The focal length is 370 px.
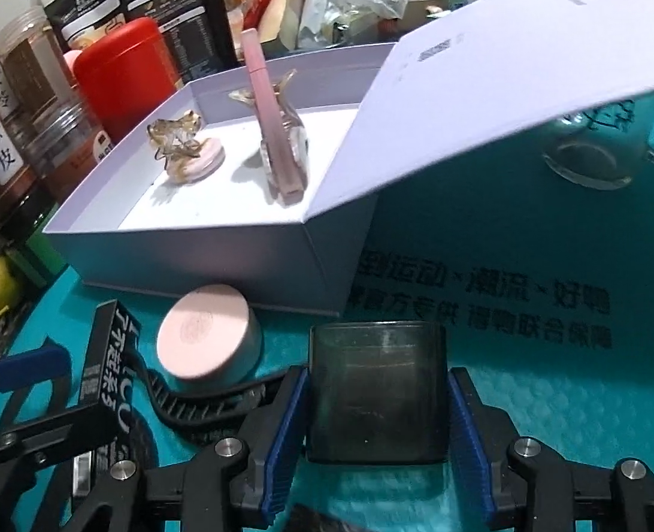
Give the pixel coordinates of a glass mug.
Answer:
(620,139)

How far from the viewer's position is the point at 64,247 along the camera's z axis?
210 millimetres

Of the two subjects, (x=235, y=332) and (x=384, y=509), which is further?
(x=235, y=332)

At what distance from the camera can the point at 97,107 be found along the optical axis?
287 millimetres

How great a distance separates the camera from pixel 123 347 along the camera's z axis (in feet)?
0.538

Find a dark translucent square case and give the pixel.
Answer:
[377, 391]

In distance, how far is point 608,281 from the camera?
0.137m

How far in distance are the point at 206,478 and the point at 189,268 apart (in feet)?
0.399

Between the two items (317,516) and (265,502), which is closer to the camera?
(265,502)

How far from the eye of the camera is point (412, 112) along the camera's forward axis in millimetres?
123

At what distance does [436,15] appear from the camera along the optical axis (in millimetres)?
304

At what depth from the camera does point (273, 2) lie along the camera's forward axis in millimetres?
353

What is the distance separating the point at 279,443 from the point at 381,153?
0.091 m

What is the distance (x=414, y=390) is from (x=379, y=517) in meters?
0.053

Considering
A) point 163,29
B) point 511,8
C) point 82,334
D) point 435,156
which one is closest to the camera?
point 435,156

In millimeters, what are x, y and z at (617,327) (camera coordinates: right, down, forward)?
(124, 26, 121)

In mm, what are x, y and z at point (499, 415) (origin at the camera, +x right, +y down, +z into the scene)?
(45, 40, 84)

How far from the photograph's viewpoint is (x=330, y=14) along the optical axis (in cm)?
34.5

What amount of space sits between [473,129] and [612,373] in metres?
0.111
